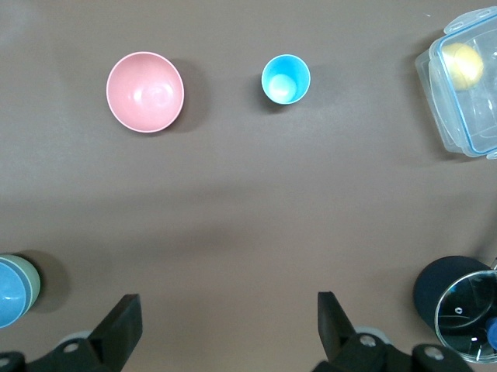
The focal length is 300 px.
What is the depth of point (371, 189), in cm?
57.2
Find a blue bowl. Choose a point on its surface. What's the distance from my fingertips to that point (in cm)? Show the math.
Where the fingertips would meet: at (230, 296), depth ≈ 16.4 cm
Blue bowl: at (285, 74), depth ≈ 53.8 cm
Forward = object depth - fingertip depth = 53.8 - 16.4 = 37.4 cm
Right of the fingertips ≈ 7.3 cm
Down from the fingertips ≈ -26.3 cm
Distance = sqrt(forward^2 + right^2 + down^2) = sqrt(37.4^2 + 7.3^2 + (-26.3)^2) = 46.3 cm
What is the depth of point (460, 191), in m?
0.567
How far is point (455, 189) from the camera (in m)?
0.567
